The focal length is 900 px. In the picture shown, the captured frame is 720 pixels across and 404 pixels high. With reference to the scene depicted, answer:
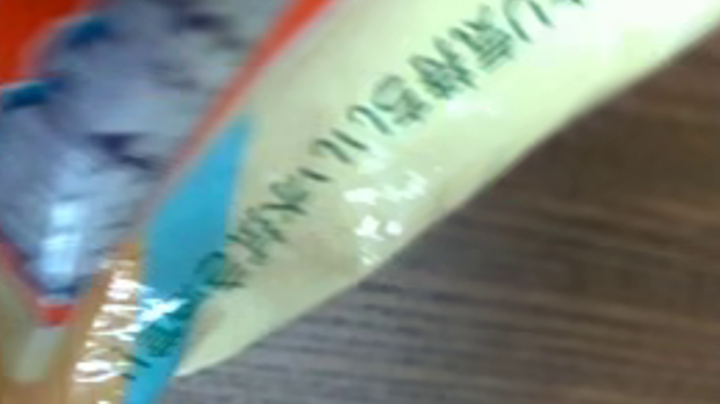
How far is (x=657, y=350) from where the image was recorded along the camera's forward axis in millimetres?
174

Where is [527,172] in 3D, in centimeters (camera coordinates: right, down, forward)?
(2.8, -0.5, 15.2)

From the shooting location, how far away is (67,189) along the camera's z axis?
93 millimetres

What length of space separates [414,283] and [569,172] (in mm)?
33

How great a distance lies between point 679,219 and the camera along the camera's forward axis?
159 millimetres

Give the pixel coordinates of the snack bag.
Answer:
[303, 20]

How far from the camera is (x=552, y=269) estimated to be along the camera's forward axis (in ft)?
0.531

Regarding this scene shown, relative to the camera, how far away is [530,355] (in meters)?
0.172

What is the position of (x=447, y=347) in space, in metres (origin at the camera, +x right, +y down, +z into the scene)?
(0.016, 0.027, 0.169)

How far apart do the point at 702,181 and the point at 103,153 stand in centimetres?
10.6

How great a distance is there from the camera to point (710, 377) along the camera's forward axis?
17.9 centimetres

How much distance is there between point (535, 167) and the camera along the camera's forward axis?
0.496 ft

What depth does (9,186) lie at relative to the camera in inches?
3.64
